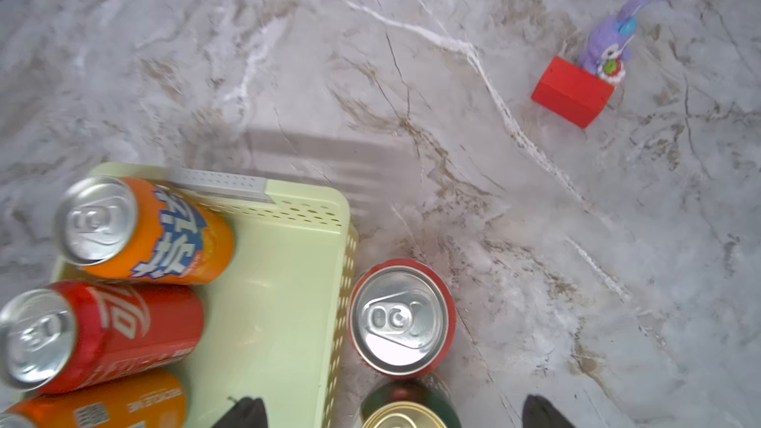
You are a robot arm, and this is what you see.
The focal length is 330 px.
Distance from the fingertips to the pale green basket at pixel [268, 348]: 23.5 centimeters.
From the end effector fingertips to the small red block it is 29.6 centimeters.
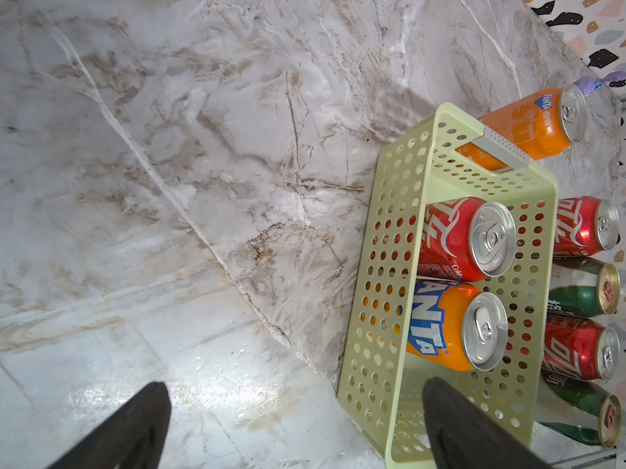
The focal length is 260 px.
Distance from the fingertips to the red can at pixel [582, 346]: 37.2 centimeters.
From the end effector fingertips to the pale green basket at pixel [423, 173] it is 19.9 centimeters.
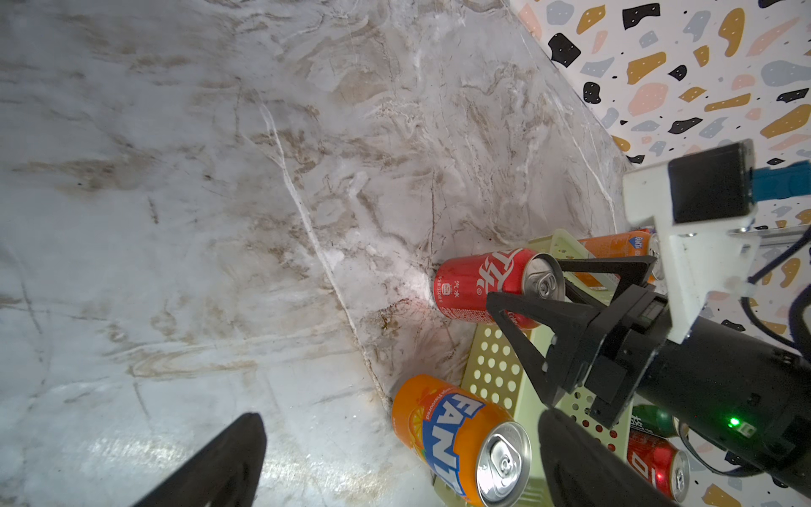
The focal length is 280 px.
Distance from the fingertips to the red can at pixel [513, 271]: 16.6 centimeters.
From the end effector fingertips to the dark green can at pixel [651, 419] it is 42.0 centimeters.
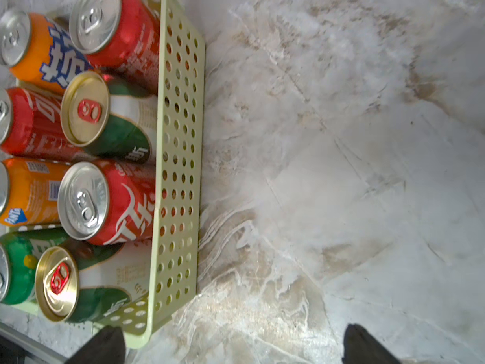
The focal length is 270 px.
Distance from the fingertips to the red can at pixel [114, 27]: 20.9 centimeters.
